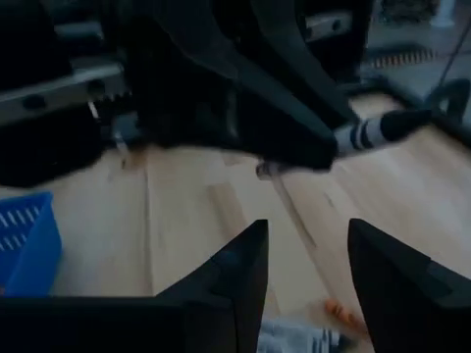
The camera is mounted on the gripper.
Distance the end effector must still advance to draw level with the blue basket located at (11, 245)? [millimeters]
152 millimeters.
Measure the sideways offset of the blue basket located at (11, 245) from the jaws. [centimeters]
Left: 25.3 centimeters.
